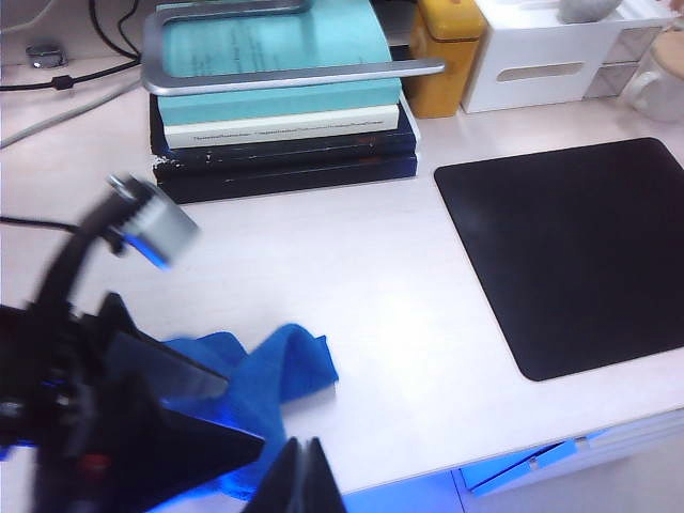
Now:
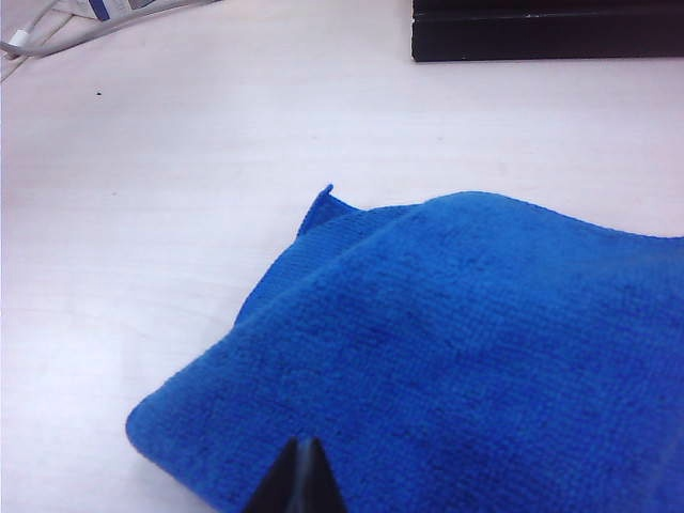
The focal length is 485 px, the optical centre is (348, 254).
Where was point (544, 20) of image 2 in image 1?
[236, 181]
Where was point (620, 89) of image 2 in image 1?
[283, 217]
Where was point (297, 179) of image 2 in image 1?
hidden
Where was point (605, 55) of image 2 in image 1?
[275, 191]
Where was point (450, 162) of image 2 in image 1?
[196, 284]
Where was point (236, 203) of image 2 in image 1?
hidden
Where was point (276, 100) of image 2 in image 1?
hidden
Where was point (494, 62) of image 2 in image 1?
[214, 202]
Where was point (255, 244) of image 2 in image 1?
hidden
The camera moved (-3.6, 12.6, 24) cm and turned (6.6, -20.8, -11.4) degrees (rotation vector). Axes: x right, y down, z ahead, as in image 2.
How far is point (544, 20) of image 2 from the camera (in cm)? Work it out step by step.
In image 1: (236, 181)
Lens distortion: small
With the camera's turn undone = (236, 181) rotated by (-6.6, 20.8, 11.4) degrees = (424, 235)
Disparity in y = 235 - 20 = 215 px
Pixels from centre = 235 - 254 = -19 px
Depth = (focal length * move down - pixels from centre * move ahead) / disparity = (485 * 12.6 - (-19) * 24) / 215 = (6111 - (-456)) / 215 = 6567 / 215 = 30.5 cm
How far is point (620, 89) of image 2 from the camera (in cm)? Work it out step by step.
In image 1: (283, 217)
Lens distortion: small
With the camera's turn undone = (283, 217) rotated by (-6.6, 20.8, 11.4) degrees = (464, 279)
Disparity in y = 279 - 89 = 190 px
Pixels from centre = 279 - 254 = 25 px
Depth = (focal length * move down - pixels from centre * move ahead) / disparity = (485 * 12.6 - 25 * 24) / 190 = (6111 - 600) / 190 = 5511 / 190 = 29.0 cm
